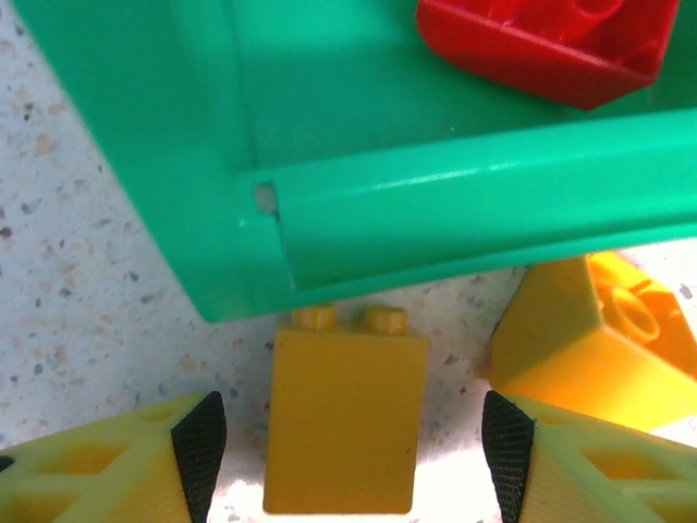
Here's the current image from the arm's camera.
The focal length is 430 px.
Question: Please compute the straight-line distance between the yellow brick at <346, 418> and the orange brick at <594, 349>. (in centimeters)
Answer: 5.0

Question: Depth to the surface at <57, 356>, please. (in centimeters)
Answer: 9.3

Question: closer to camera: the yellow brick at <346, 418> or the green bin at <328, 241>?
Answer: green bin

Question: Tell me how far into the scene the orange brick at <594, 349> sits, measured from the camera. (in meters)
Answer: 0.079

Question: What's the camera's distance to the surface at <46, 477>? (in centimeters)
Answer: 5.8

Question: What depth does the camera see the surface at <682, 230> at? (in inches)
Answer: 3.0

